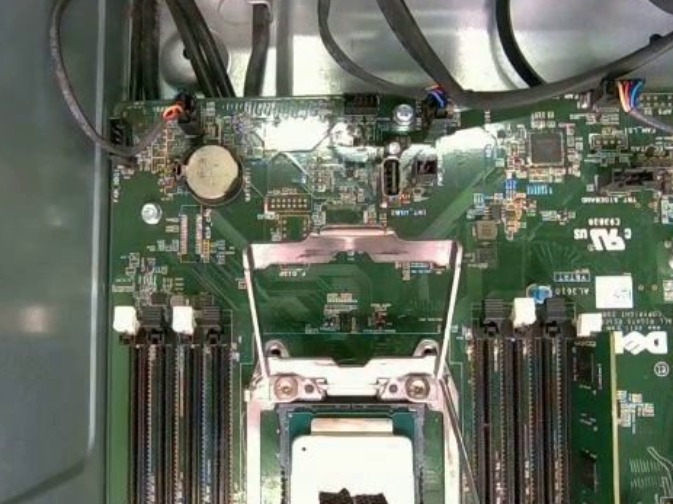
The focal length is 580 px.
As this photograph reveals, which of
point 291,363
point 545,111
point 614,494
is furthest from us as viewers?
point 545,111

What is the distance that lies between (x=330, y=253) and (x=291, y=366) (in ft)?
0.139

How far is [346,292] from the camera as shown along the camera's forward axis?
0.210 meters

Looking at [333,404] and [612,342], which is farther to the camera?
[333,404]

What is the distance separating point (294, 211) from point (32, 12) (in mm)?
103

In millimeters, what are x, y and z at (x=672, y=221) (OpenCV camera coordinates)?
(121, -11, 210)

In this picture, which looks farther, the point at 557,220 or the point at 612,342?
the point at 557,220

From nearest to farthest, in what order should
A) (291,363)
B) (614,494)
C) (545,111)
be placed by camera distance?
(614,494) < (291,363) < (545,111)

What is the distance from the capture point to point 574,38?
0.234 m

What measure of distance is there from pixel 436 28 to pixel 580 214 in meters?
0.093

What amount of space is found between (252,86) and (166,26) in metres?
0.045

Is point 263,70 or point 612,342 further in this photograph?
point 263,70

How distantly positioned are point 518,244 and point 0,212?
0.167m

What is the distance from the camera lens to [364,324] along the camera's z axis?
20.8 centimetres

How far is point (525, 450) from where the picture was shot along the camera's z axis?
0.651 ft

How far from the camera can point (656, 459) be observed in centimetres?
20.0

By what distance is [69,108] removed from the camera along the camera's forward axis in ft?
0.632

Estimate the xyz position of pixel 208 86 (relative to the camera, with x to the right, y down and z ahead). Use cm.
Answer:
(-5.1, -6.5, 23.1)

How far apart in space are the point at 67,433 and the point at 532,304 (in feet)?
0.520

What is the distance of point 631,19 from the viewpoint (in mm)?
235

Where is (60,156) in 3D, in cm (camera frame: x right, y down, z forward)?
(-9.0, -3.1, 18.6)

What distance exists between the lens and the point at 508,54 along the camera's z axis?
0.740 feet

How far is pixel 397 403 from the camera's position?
0.653 feet
